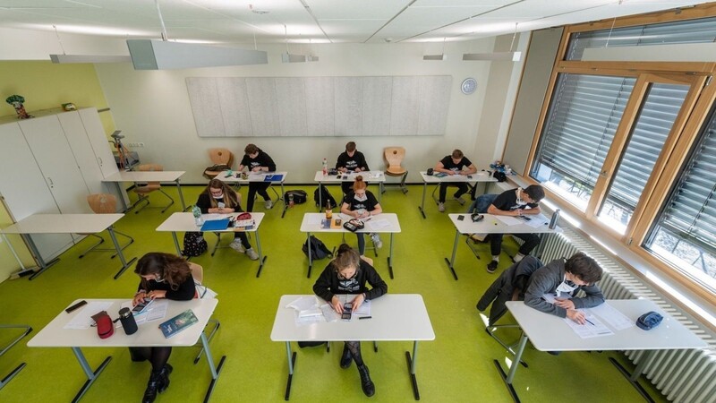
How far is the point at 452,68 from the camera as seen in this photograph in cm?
670

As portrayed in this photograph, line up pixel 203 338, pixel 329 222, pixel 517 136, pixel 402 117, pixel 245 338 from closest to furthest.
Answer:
pixel 203 338 → pixel 245 338 → pixel 329 222 → pixel 517 136 → pixel 402 117

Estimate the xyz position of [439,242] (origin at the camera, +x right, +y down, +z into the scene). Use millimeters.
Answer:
(1488, 740, 5512)

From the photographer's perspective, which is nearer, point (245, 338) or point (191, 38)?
point (245, 338)

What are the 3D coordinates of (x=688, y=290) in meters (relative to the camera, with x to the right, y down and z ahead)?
(3.38, 0.91, 3.10)

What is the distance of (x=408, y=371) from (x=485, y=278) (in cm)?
207

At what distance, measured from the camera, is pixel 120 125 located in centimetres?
699

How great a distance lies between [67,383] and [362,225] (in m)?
3.57

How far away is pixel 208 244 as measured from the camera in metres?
5.43

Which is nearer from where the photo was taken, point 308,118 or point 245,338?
point 245,338

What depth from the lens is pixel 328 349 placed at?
11.3ft

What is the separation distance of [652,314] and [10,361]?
21.4 ft

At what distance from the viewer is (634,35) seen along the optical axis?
3.80m

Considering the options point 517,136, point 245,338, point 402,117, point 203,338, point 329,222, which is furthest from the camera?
point 402,117

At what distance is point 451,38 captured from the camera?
221 inches

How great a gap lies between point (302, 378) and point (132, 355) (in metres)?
1.83

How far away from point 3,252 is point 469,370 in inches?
257

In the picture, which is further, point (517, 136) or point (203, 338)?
point (517, 136)

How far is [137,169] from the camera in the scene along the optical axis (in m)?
7.06

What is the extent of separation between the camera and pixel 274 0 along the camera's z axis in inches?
76.5

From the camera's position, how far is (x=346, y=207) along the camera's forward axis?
462 centimetres

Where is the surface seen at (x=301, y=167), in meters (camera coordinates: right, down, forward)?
(-1.41, -0.86, 7.54)

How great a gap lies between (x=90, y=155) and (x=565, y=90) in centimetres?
843
